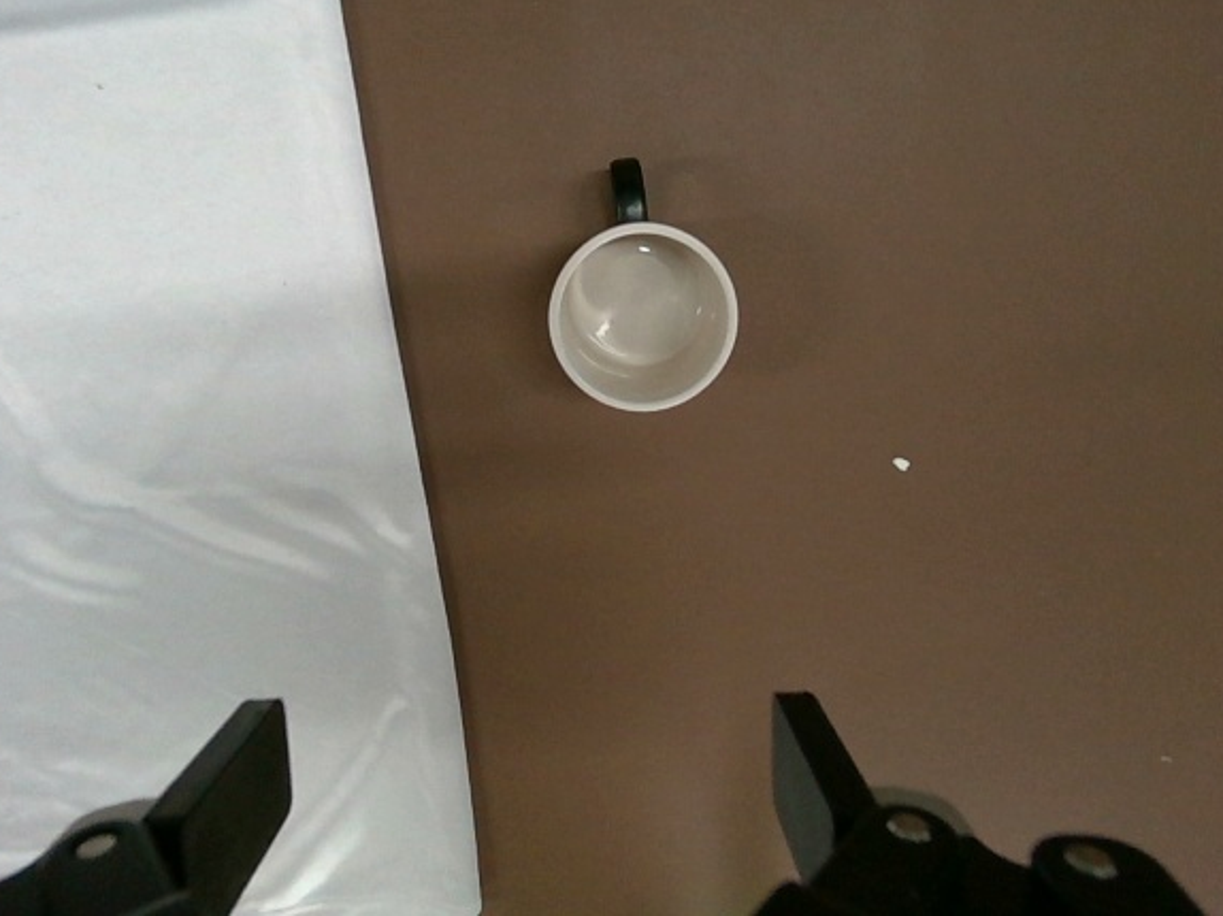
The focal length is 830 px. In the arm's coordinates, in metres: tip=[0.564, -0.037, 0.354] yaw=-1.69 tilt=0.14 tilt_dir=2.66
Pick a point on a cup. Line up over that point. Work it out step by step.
Cup: pixel (646, 303)
Spot straight below the gripper: (588, 388)
Error right in the image ~ 0.033 m
Error up in the image ~ 0.036 m
Image right, in the arm's axes = (cos(yaw), sin(yaw)) = (cos(-1.69), sin(-1.69)) = (-0.119, -0.993)
Image up, in the arm's axes = (-sin(yaw), cos(yaw)) = (0.993, -0.119)
Move = error right * image right + error up * image up = 0.033 * (-0.119, -0.993) + 0.036 * (0.993, -0.119) = (0.032, -0.037) m
New position = tip + move = (0.564, -0.037) + (0.032, -0.037) = (0.596, -0.074) m
Length of the move = sqrt(0.032**2 + (-0.037)**2) = 0.049 m
Already lined up (within 0.02 m)? 0.049 >= 0.02, so no
